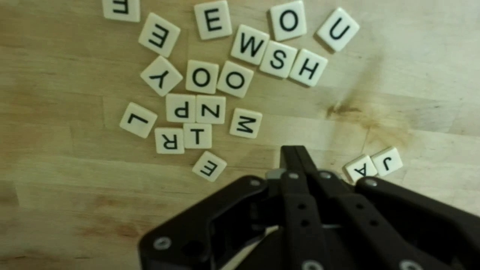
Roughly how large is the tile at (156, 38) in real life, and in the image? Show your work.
True size ~ 1.9 cm
Endpoints: (151, 49), (166, 20)
Apparent size = sqrt((166 - 151)**2 + (49 - 20)**2) = 33 px
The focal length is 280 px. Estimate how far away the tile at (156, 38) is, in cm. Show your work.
Depth = focal length * true size / apparent size = 280 * 1.9 / 33 = 16.1 cm
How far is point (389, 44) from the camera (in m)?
0.172
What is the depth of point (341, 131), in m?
0.195
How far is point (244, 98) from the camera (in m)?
0.180
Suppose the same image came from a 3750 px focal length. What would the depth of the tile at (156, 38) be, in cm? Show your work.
Depth = focal length * true size / apparent size = 3750 * 1.9 / 33 = 215.9 cm
